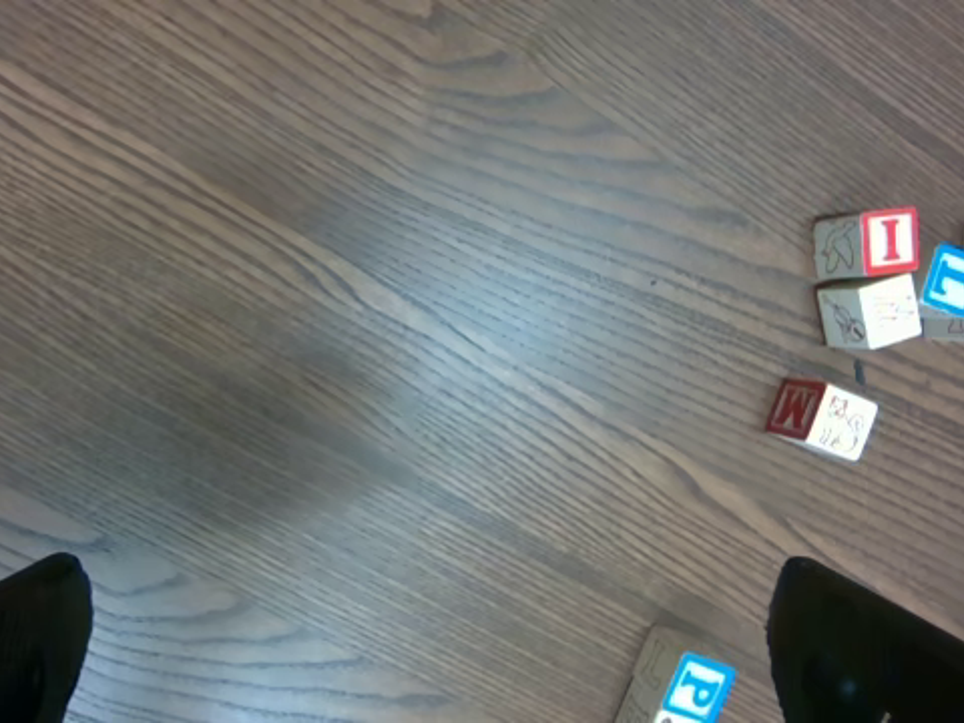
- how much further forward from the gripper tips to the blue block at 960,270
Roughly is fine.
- 229 millimeters
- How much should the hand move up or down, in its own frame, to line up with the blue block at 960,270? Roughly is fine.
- 24 millimeters down
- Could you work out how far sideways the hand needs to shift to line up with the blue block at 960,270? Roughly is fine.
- 260 millimeters to the right
